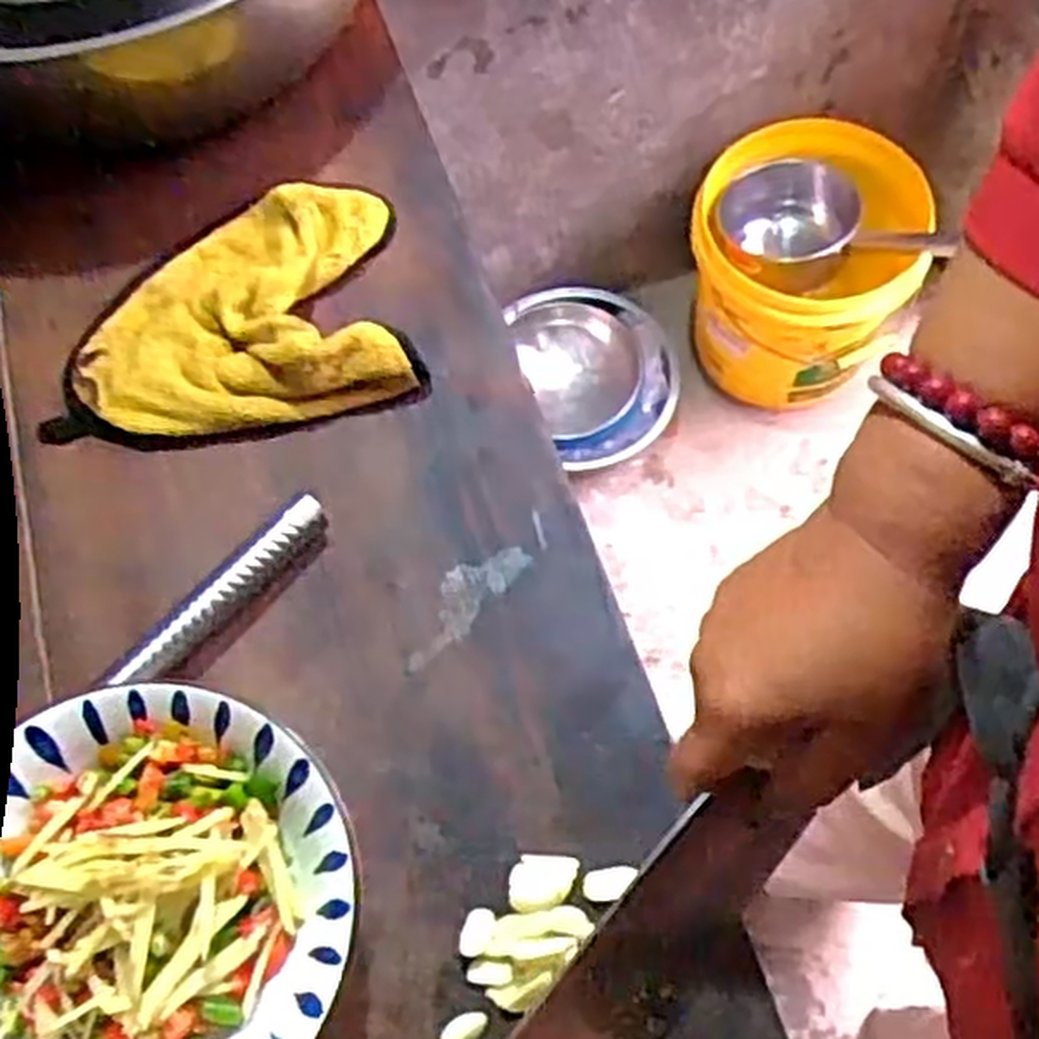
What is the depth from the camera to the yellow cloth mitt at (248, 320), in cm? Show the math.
Edges: (37, 431), (417, 354)
Physical span across the view ≈ 20.5 cm
Span in the image = √((417 − 37)² + (431 − 354)²) = 388 px
Focal length ≈ 1100 px
Depth = focal length × physical span ÷ span in the image = 1100 × 20.5 ÷ 388 = 58.1 cm
